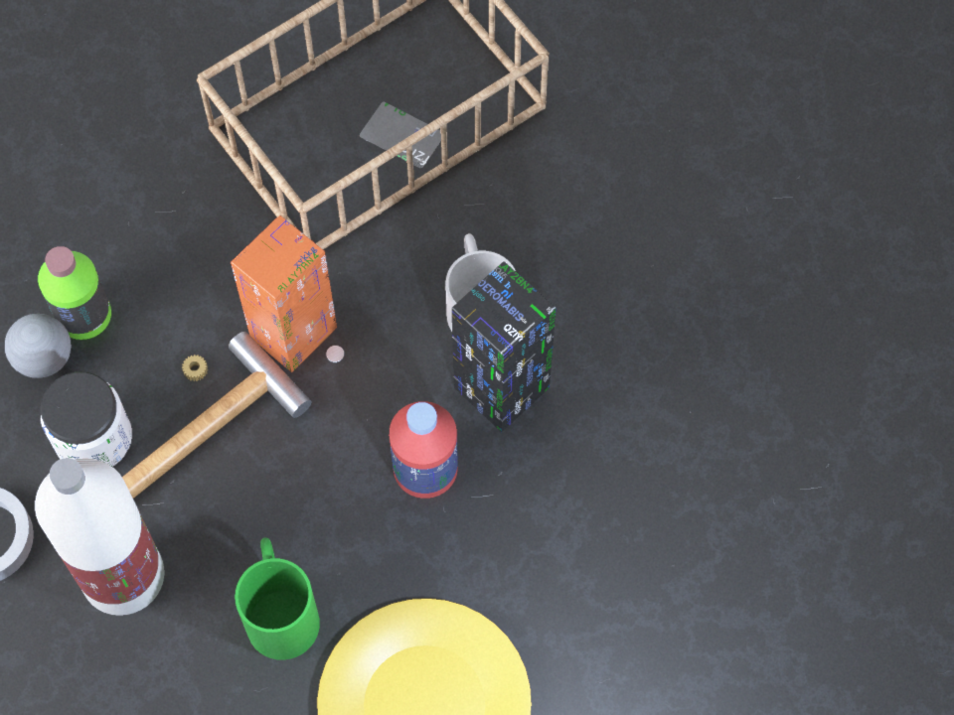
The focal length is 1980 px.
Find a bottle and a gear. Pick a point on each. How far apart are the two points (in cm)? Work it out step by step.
Bottle: at (423, 449), depth ≈ 201.6 cm
Gear: at (193, 362), depth ≈ 217.6 cm
Offset across the image ≈ 27.2 cm
Depth offset = 217.6 − 201.6 = 16.0 cm
Straight-line distance = √(offset across the image² + depth offset²) = √(27.2² + 16.0²) = 31.6 cm
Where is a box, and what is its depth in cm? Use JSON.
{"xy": [285, 293], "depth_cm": 201.7}
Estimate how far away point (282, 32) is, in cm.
222.2
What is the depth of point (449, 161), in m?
2.271
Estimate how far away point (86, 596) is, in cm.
204.6
